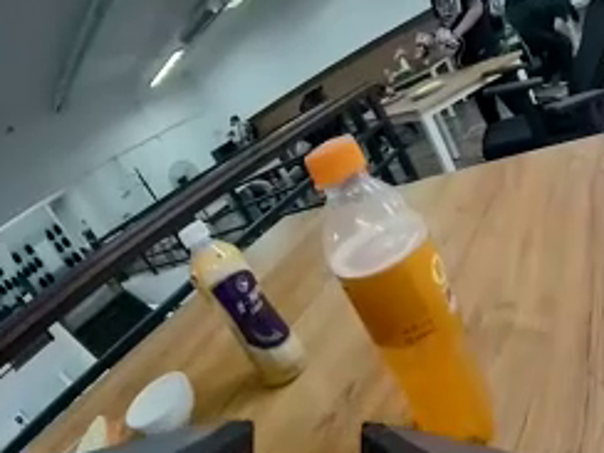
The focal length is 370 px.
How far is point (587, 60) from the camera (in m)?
1.329
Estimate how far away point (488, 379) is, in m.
0.305
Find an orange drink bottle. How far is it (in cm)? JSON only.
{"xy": [384, 261], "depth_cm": 19.6}
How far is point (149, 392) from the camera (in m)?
0.513
